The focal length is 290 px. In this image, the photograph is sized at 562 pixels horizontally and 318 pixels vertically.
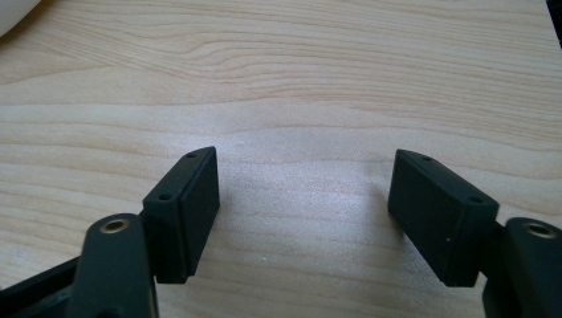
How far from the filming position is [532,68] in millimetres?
140

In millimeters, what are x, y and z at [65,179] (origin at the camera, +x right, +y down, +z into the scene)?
(-83, 8, 110)

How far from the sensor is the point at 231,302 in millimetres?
92

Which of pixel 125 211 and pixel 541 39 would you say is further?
pixel 541 39

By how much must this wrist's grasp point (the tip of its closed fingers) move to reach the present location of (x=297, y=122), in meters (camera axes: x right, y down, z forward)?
(-0.002, -0.022, 0.011)

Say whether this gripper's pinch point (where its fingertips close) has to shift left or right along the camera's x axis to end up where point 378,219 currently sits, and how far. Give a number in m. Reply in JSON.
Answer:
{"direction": "right", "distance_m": 0.027}

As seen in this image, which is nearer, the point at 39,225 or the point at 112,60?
the point at 39,225

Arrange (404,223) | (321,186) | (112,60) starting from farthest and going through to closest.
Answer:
(112,60) > (321,186) > (404,223)

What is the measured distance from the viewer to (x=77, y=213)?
0.104 meters

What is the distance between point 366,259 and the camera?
99mm

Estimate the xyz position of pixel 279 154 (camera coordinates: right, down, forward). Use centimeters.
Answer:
(-0.1, -0.2, 11.7)

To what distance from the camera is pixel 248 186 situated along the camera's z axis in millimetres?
110

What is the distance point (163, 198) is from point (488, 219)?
72 mm

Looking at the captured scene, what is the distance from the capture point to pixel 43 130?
12.0 cm

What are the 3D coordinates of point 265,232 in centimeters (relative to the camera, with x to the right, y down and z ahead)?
(-0.5, 2.6, 10.3)

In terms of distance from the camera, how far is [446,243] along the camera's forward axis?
68 millimetres

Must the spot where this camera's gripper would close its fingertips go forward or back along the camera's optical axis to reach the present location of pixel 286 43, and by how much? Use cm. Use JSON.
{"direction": "forward", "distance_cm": 3.3}

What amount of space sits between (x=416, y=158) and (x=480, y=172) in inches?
1.98

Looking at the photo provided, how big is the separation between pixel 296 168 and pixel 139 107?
0.242 ft

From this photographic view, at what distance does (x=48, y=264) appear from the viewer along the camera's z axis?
9.7 centimetres

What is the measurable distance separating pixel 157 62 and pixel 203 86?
28mm

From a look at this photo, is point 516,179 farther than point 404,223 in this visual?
Yes

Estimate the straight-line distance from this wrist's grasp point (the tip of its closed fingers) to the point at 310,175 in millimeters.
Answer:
3

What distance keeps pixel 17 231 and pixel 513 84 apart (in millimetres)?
215

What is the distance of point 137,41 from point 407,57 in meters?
0.135

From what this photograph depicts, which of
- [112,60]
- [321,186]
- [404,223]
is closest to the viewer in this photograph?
[404,223]

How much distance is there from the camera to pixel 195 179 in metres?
0.074
